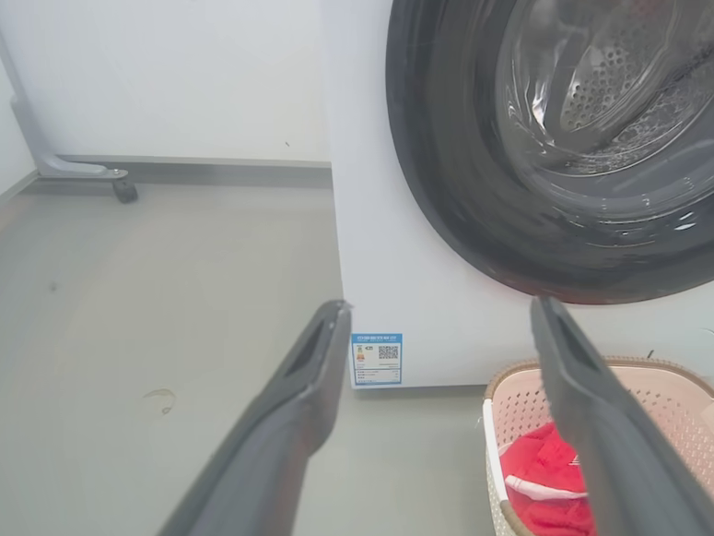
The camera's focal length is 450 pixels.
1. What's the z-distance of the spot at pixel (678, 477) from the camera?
5.4cm
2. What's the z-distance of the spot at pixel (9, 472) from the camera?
66.9cm
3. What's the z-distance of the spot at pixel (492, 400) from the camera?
50.9cm
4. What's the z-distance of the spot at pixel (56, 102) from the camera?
120.5cm
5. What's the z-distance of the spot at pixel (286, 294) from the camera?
93.1cm
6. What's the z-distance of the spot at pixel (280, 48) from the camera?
105.1cm
